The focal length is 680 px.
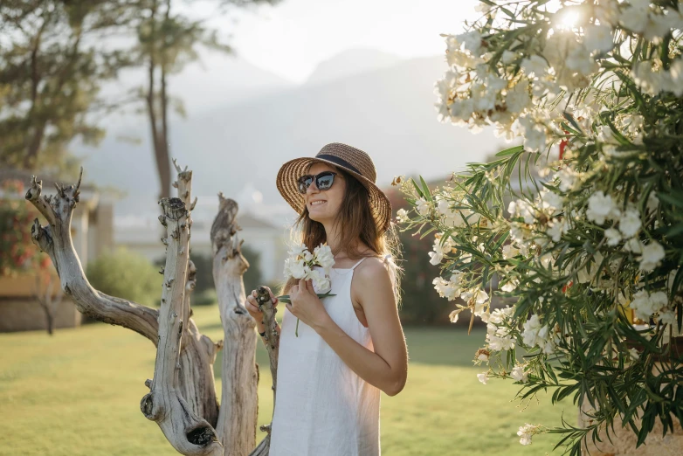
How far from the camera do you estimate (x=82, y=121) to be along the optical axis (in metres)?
24.0

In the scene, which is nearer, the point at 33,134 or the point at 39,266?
the point at 39,266

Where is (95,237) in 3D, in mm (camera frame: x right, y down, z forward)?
(-7031, 262, 19469)

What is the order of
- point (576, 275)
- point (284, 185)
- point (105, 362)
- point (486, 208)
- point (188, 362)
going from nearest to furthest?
point (576, 275) < point (486, 208) < point (284, 185) < point (188, 362) < point (105, 362)

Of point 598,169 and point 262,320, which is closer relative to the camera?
point 598,169

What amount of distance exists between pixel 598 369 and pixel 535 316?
308mm

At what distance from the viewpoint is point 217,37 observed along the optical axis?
22188 mm

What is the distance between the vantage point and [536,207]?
1.93 metres

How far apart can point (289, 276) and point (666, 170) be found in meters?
1.38

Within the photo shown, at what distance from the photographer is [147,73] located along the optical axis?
77.6ft

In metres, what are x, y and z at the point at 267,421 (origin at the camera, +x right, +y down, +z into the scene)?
(-0.71, 1.86, 6.54)

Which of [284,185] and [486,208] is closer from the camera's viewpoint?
[486,208]

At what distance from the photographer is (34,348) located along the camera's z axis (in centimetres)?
1149

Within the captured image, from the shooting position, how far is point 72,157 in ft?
88.1

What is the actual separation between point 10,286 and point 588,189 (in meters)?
15.0

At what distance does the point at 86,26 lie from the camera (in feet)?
71.9

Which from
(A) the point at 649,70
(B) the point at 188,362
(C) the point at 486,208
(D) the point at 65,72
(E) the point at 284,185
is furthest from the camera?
(D) the point at 65,72

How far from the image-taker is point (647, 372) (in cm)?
224

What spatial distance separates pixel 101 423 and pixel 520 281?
5331 mm

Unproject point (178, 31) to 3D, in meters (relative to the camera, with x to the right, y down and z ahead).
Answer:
(-5.11, -6.18, 21.36)

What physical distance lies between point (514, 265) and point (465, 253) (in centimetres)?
41

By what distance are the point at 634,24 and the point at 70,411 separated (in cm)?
655

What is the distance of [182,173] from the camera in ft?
11.6
